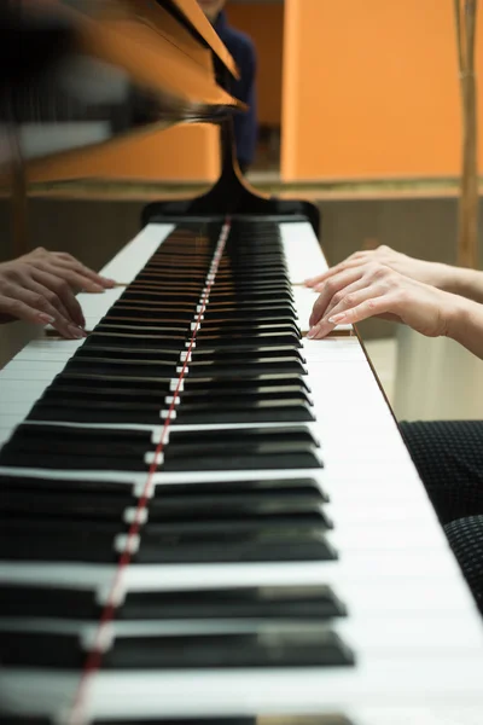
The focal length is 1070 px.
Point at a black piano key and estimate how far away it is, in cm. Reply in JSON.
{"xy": [231, 650], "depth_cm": 40.8}
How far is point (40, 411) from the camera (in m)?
0.506
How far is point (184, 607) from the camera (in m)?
0.419
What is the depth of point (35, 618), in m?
0.412
